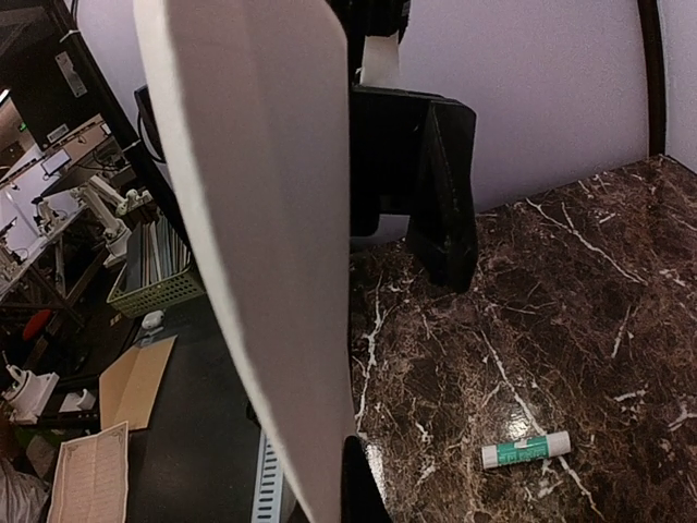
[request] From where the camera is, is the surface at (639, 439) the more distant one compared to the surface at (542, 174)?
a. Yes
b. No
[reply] b
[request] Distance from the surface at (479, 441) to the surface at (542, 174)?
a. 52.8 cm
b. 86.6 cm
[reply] a
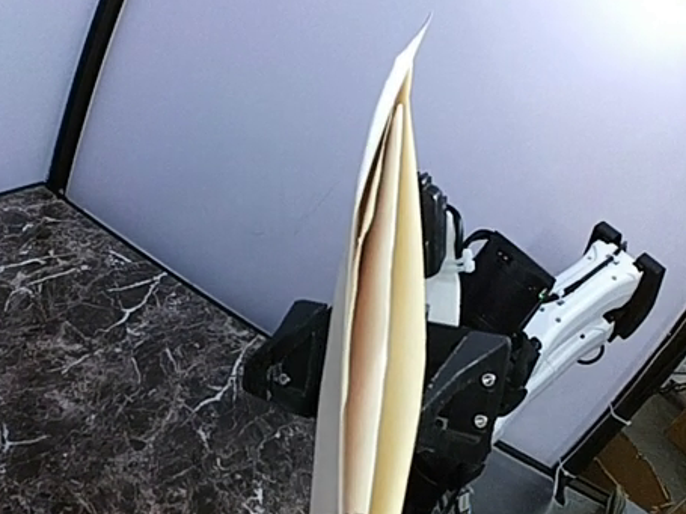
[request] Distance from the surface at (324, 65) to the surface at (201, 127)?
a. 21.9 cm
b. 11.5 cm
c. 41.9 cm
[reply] a
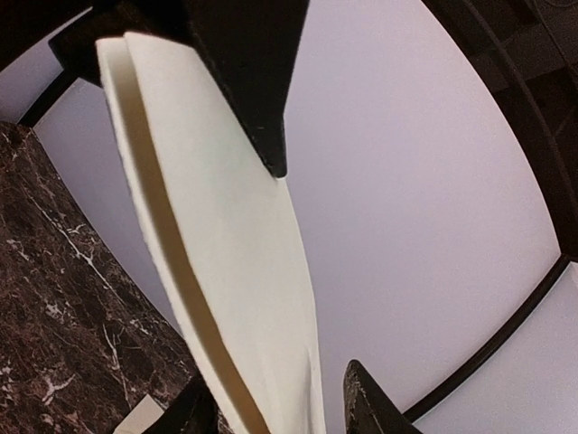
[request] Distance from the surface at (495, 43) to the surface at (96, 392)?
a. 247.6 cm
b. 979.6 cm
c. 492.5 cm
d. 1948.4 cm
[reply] a
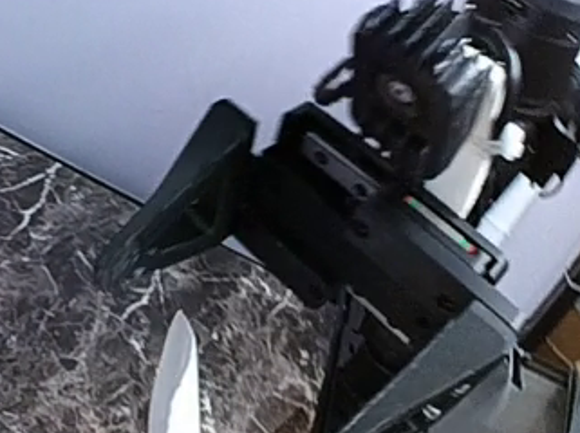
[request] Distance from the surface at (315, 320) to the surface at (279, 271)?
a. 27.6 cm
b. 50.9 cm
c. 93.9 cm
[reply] b
